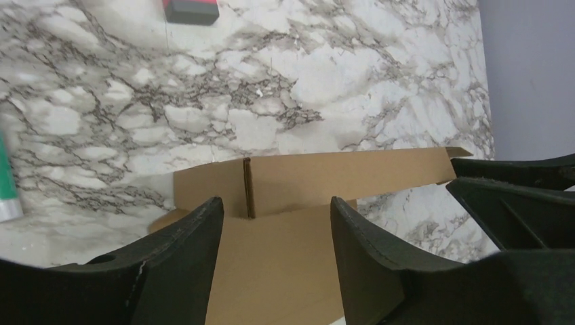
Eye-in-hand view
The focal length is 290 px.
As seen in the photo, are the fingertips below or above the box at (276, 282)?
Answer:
Above.
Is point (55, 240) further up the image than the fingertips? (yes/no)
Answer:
No.
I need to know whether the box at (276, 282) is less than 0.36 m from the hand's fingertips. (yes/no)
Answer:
Yes.
